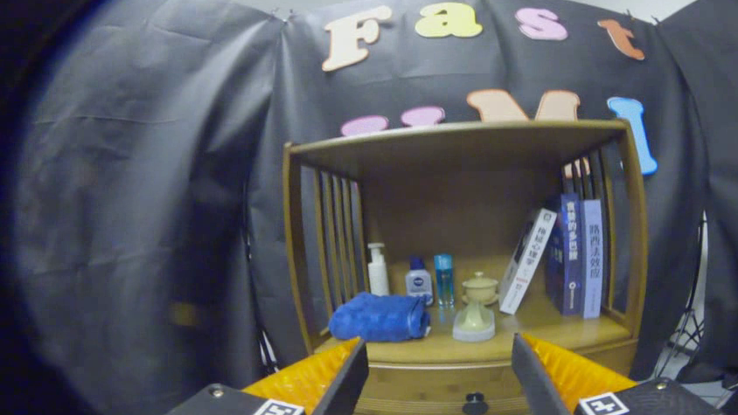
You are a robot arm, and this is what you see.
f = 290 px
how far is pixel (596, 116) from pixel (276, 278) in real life 43.7 inches
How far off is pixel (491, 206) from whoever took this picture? 26.4 inches
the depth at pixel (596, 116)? 24.4 inches
